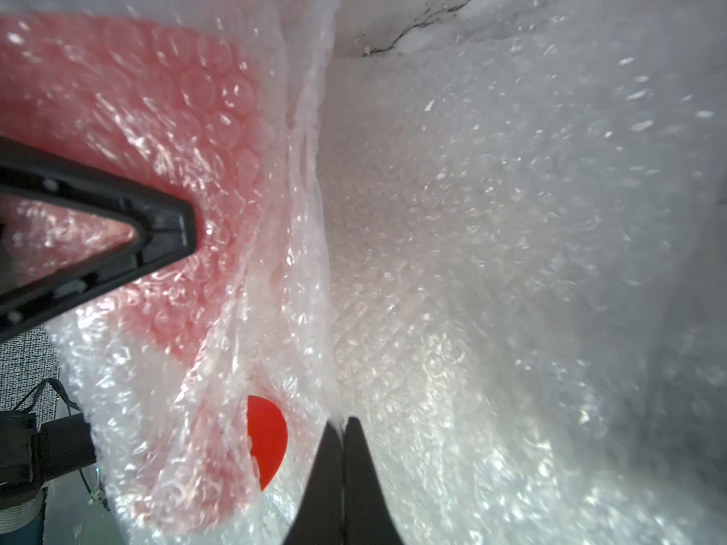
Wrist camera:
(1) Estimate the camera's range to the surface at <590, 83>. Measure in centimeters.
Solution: Approx. 12.4 centimeters.
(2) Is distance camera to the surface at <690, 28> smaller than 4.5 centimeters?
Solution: No.
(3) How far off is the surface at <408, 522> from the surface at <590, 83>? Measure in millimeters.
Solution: Approx. 201 millimeters.
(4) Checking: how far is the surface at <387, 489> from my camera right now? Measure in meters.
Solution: Approx. 0.166 meters.
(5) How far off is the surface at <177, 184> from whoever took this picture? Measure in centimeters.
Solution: Approx. 9.0 centimeters.
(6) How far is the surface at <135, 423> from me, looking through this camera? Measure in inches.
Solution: Approx. 4.5 inches.
